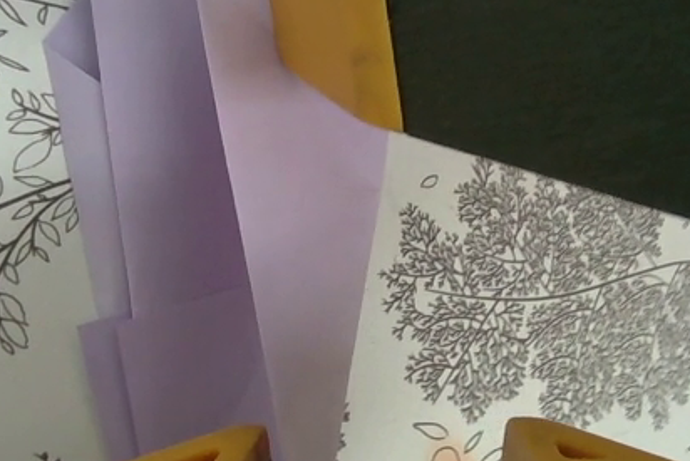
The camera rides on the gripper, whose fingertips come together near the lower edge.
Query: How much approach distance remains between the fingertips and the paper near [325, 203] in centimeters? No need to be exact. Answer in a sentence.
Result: Depth-wise, along the approach, the paper near [325, 203] lies in front of the fingers by 5 centimeters.
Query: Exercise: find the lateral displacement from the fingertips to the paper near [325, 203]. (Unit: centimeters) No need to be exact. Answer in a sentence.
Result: The lateral offset of the paper near [325, 203] from the gripper fingertips is 1 centimeter left.
